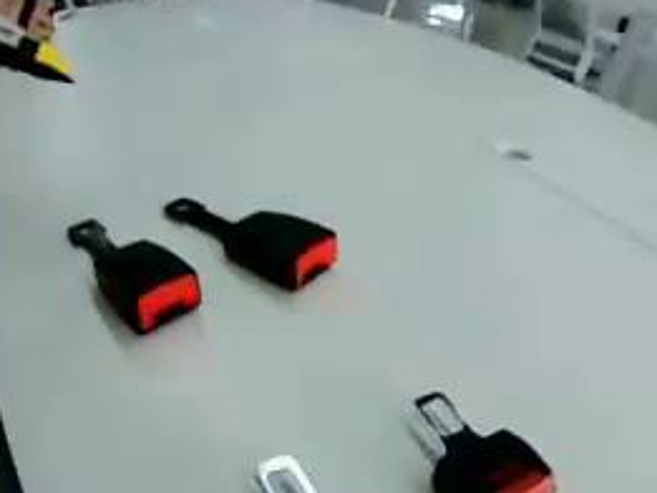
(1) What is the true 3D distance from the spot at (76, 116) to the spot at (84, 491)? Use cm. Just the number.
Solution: 51.1
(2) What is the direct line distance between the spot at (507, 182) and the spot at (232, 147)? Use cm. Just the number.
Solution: 30.7
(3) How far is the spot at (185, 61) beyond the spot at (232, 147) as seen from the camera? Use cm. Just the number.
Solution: 27.4
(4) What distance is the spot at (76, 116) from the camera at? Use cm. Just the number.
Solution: 59.9
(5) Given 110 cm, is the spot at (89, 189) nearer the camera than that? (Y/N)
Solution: Y
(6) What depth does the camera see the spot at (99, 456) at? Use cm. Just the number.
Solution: 23.6
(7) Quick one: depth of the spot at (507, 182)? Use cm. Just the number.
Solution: 58.4
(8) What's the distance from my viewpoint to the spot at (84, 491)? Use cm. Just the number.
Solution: 21.9
